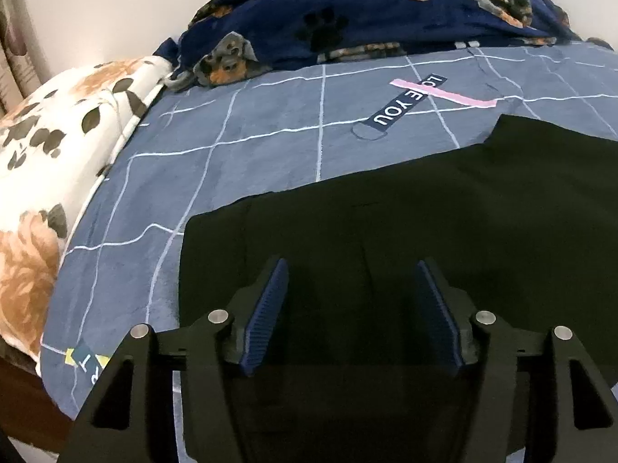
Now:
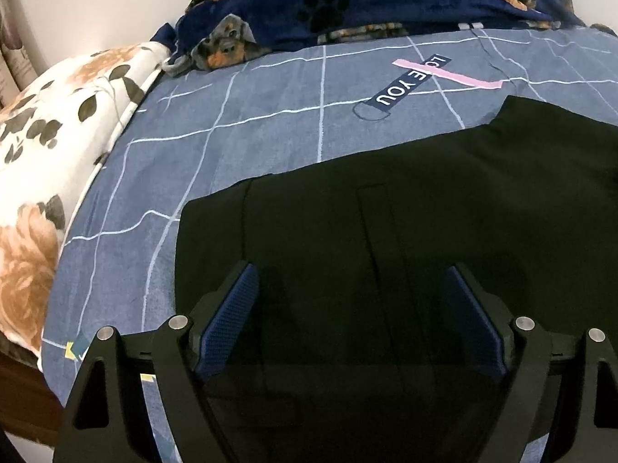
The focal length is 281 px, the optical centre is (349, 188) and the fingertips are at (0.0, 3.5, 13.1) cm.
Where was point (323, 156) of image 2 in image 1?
[322, 175]
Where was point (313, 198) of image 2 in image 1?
[313, 216]
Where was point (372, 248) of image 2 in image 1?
[367, 263]
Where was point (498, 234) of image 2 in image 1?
[490, 249]
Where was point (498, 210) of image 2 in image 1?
[490, 226]
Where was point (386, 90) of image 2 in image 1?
[384, 109]
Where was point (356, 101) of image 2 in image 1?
[354, 121]
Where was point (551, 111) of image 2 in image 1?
[543, 129]
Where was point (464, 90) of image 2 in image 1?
[459, 109]
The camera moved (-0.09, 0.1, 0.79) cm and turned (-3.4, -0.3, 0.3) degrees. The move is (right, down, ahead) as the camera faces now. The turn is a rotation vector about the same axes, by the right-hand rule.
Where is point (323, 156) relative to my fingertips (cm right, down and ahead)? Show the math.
Match in image 1: (322, 175)
Lens distortion: small
Corrected for the turn = (322, 175) rotated by (3.4, 0.3, -0.3) degrees = (323, 158)
Disparity in y = 158 - 156 = 2 px, too small to triangulate
Estimated depth ~ 23.1 cm
Right of the camera = (x - centre x) * depth / focal length = (323 - 349) * 23.1 / 281 = -2.1 cm
Down from the camera = (y - centre y) * depth / focal length = (156 - 188) * 23.1 / 281 = -2.6 cm
Offset = (right, down, depth) - fingertips = (-2.1, -2.6, 23.1) - (0.0, 3.5, 13.1) = (-2.1, -6.1, 10.0) cm
Between the fingers? no
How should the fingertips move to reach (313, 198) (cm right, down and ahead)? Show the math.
Match in image 1: (313, 216)
Lens distortion: small
Corrected for the turn = (313, 216) rotated by (3.4, 0.3, -0.3) degrees = (315, 199)
Disparity in x = 315 - 313 = 2 px, too small to triangulate
Estimated depth ~ 15.8 cm
Right of the camera = (x - centre x) * depth / focal length = (313 - 349) * 15.8 / 281 = -2.0 cm
Down from the camera = (y - centre y) * depth / focal length = (198 - 188) * 15.8 / 281 = 0.6 cm
Offset = (right, down, depth) - fingertips = (-2.0, 0.6, 15.8) - (0.0, 3.5, 13.1) = (-2.0, -2.9, 2.7) cm
Between the fingers? no
